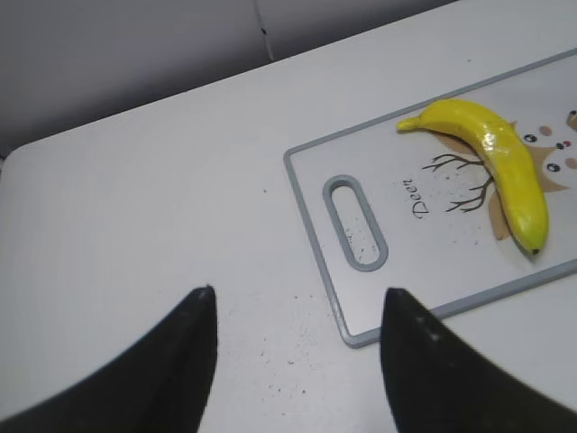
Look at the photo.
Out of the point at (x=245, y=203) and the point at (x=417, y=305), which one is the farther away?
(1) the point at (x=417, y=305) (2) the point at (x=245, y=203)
2
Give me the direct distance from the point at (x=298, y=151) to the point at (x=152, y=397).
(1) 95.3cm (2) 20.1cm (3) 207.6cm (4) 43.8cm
4
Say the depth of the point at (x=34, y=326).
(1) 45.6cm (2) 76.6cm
1
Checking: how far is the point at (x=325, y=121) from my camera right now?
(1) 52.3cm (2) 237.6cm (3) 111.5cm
1
